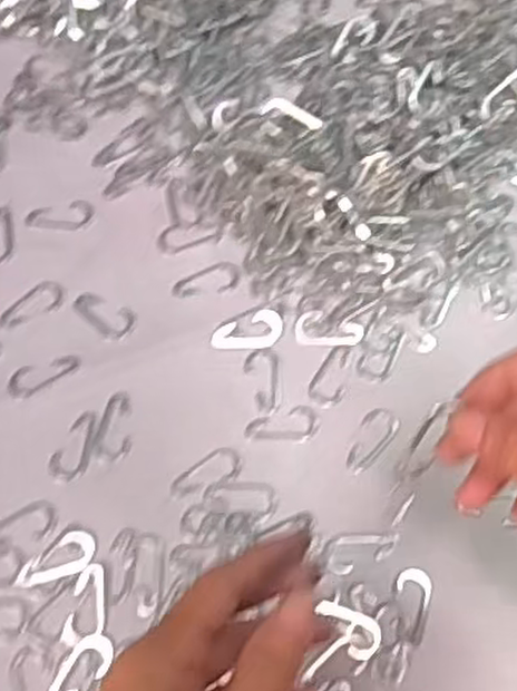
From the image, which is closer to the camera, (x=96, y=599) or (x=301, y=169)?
(x=96, y=599)

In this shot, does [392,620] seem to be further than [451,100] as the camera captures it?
No

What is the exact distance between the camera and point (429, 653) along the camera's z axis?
1.213 ft

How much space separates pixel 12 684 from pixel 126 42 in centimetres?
37.3

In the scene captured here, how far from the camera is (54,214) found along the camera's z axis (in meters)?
0.48

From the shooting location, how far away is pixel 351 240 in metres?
0.45

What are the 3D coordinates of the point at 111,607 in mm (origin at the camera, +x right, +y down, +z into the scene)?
(-70, 126, 385)

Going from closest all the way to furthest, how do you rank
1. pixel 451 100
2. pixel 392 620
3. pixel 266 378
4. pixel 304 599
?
pixel 304 599, pixel 392 620, pixel 266 378, pixel 451 100

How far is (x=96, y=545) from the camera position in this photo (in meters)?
0.40

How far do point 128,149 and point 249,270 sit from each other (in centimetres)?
11.2

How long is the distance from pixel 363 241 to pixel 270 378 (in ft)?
0.31

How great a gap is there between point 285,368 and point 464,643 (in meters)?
0.17

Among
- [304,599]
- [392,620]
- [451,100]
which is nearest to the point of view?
[304,599]

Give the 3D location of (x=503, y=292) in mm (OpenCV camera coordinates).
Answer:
(140, -30, 455)

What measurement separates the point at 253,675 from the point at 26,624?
178mm

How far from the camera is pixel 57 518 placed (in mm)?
406

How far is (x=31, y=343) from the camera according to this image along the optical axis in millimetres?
449

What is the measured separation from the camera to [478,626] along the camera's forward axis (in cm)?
37.4

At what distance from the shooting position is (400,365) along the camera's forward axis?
1.433ft

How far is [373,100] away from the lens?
49.4cm

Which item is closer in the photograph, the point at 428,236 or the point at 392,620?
the point at 392,620

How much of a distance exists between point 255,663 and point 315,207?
0.879 ft

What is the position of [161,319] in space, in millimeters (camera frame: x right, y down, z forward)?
(-53, -14, 453)
